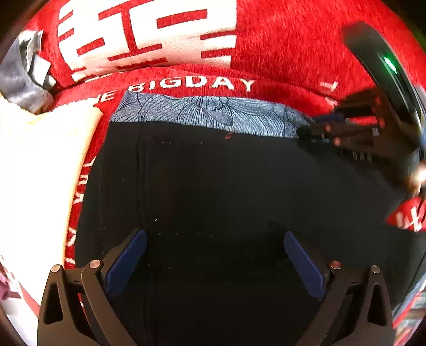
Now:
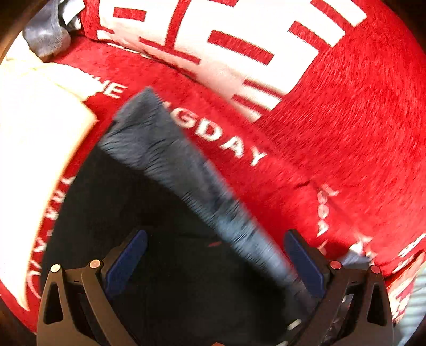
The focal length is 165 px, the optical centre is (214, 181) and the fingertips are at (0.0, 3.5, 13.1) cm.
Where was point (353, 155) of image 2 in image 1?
[319, 39]
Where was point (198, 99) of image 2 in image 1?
[177, 71]
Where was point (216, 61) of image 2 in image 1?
[172, 37]
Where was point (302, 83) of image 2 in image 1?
[239, 14]
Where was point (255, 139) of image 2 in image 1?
[240, 77]
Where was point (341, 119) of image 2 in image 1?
[287, 19]
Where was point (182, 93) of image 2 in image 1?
[162, 73]
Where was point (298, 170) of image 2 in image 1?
[291, 82]
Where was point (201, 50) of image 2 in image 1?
[157, 36]
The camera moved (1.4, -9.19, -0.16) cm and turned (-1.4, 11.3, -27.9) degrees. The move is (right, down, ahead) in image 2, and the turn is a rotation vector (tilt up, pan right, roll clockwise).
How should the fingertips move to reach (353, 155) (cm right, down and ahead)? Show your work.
Match in image 1: (319, 39)
Lens distortion: too large to triangulate
Depth by eye ≈ 17.8 cm
Right of the camera ≈ 21.0 cm
Down from the camera ≈ -3.9 cm
Offset = (right, down, depth) − fingertips = (21.0, -3.9, 17.8) − (0.0, 3.5, 13.1) = (21.0, -7.4, 4.7) cm
Is that point where the fingertips would close? no
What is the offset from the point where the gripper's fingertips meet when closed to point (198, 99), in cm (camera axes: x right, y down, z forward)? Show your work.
Match in image 1: (177, 71)
Lens distortion: too large to triangulate
Depth by eye ≈ 21.3 cm
Right of the camera ≈ -2.2 cm
Down from the camera ≈ -11.8 cm
Offset = (right, down, depth) − fingertips = (-2.2, -11.8, 21.3) − (0.0, 3.5, 13.1) = (-2.2, -15.3, 8.2) cm
Is that point where the fingertips would close? no
